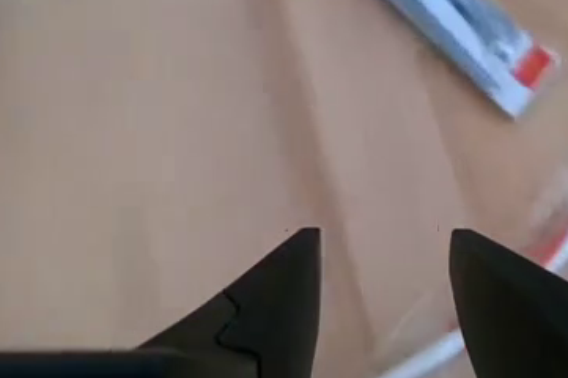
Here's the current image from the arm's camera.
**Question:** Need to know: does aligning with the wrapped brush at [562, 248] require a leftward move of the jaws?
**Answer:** nope

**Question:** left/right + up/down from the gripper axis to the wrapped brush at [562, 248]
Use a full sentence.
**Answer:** In the gripper frame, pointing the fingers straight at the wrapped brush at [562, 248] calls for a shift of 7.0 centimeters right and 3.6 centimeters down.

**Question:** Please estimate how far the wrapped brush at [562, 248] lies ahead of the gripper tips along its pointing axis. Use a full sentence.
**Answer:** Counting only the direction the gripper points, the wrapped brush at [562, 248] is ahead of the jaw tips by 6.8 centimeters.

